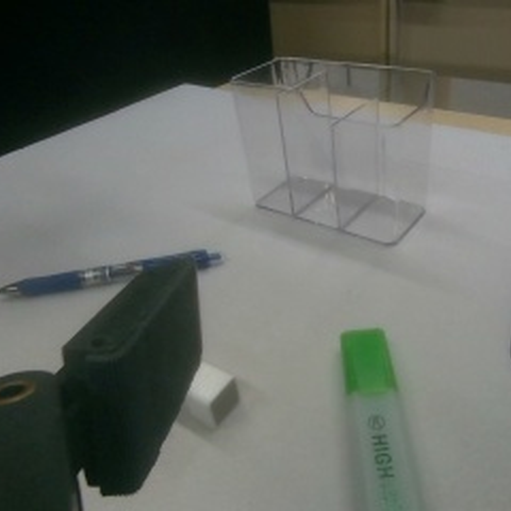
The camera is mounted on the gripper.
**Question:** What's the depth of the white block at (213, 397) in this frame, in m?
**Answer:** 0.203 metres or so.

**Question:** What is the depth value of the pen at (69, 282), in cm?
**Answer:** Looks like 30.2 centimetres.

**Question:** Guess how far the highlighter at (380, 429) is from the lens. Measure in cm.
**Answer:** The camera is 18.8 centimetres from the highlighter at (380, 429).

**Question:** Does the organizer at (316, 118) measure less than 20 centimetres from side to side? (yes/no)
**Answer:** Yes.

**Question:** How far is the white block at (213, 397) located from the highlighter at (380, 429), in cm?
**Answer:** 7.3 centimetres

